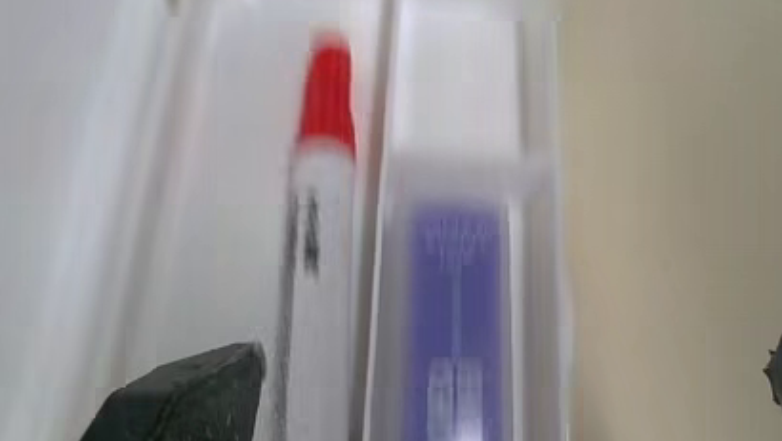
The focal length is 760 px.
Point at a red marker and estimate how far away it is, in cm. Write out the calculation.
Pixel: (308, 394)
Endpoints: (278, 335), (352, 338)
Span in the image = sqrt((352 - 278)^2 + (338 - 335)^2) = 74 px
True span: about 1.5 cm
Distance from the camera = focal length * true span / span in the image = 760 * 1.5 / 74 = 15.4 cm
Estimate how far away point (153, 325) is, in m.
0.15
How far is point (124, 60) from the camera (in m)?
0.17
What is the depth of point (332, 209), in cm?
16.5
